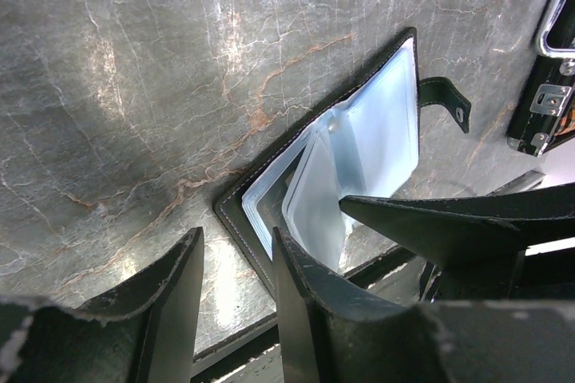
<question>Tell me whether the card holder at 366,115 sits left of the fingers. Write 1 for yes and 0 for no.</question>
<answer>0</answer>
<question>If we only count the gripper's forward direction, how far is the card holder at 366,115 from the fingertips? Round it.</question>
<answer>8 centimetres.</answer>
